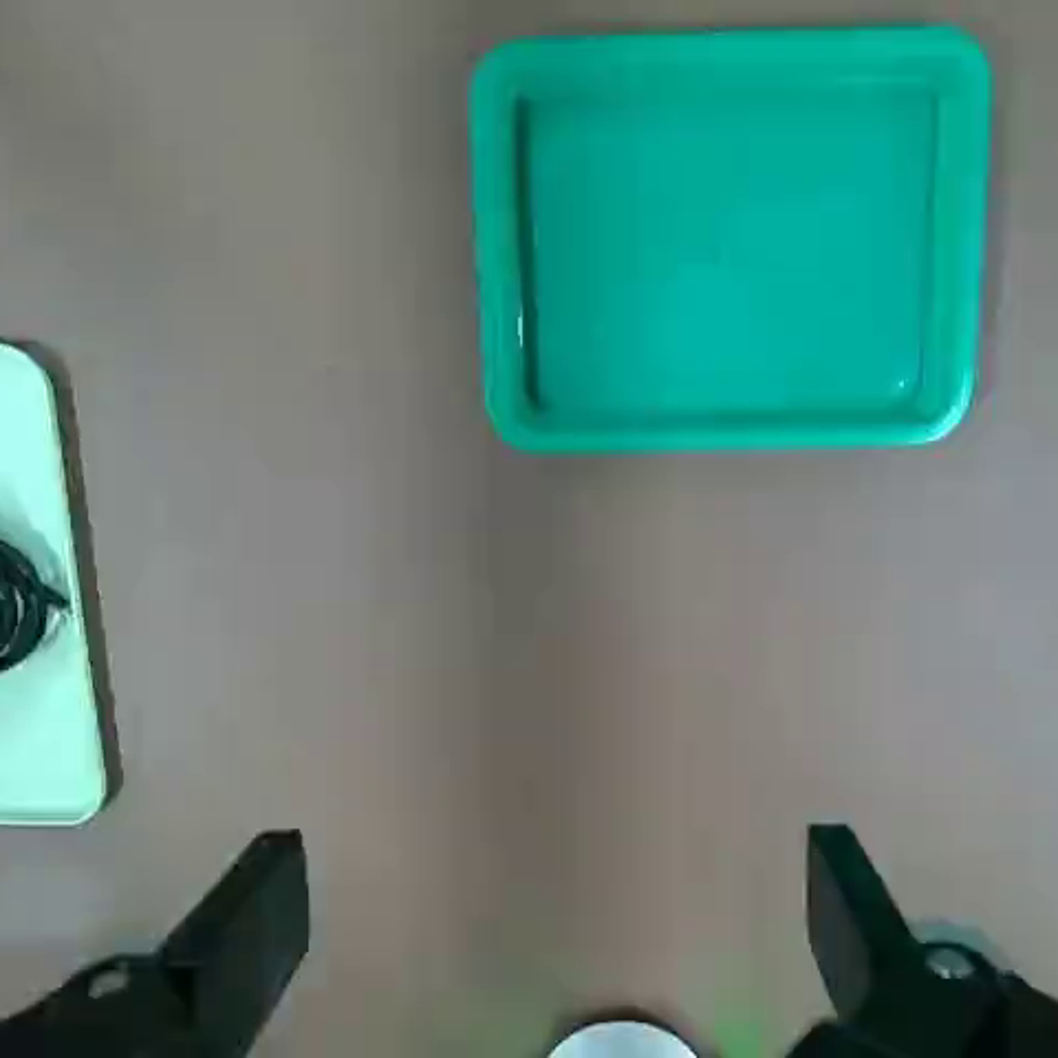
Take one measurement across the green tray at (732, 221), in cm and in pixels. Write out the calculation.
Actual span ≈ 33.7 cm
Opposite edges: (476, 245), (983, 235)
Apparent span = √((983 − 476)² + (245 − 235)²) = 507 px
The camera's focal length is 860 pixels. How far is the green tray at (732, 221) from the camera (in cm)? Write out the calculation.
Distance = focal length × actual span ÷ apparent span = 860 × 33.7 ÷ 507 = 57.2 cm
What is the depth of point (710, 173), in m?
0.576
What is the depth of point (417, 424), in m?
0.616
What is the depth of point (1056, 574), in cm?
63.1
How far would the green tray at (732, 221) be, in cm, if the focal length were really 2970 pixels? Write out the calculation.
Distance = focal length × actual span ÷ apparent span = 2970 × 33.7 ÷ 507 = 197.4 cm
